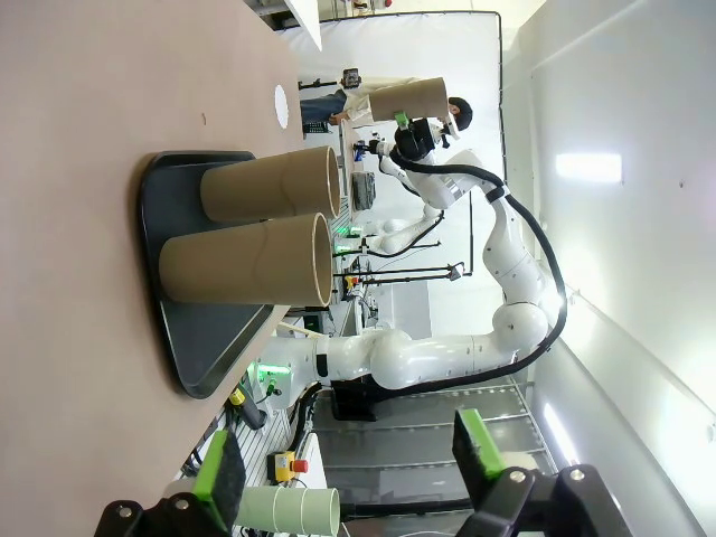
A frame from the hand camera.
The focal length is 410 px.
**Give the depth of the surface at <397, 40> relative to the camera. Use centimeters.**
367.5

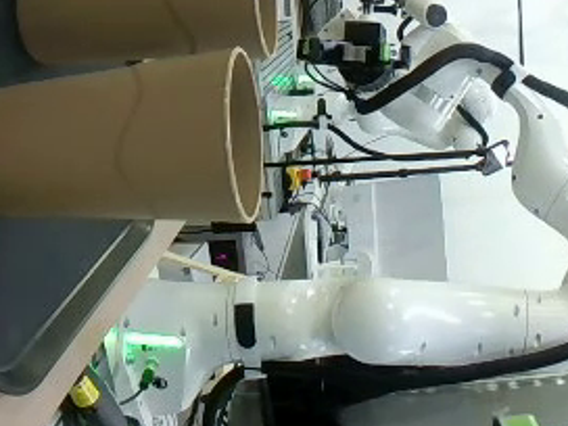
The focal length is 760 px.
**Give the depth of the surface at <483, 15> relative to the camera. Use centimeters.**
393.3

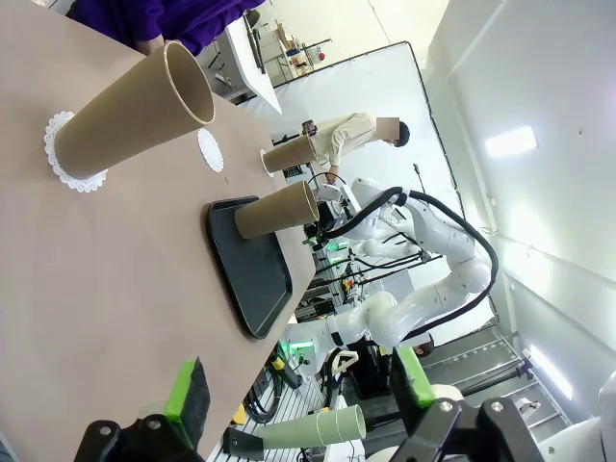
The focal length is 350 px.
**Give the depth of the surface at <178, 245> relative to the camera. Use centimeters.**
47.2

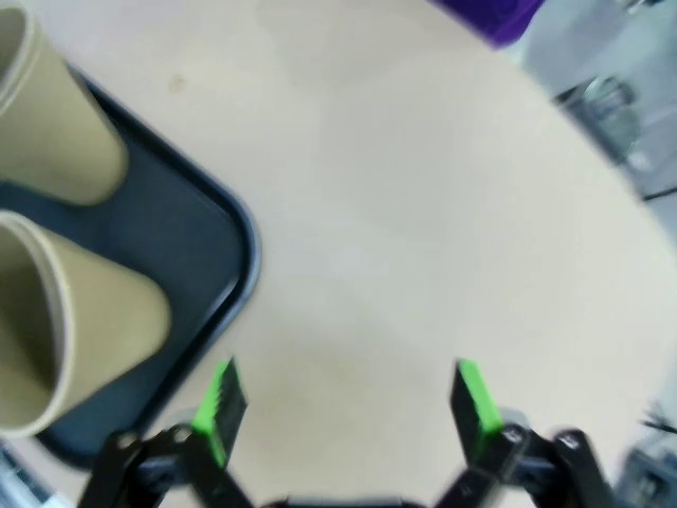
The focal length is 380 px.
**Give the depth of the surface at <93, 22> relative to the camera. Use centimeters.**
26.5

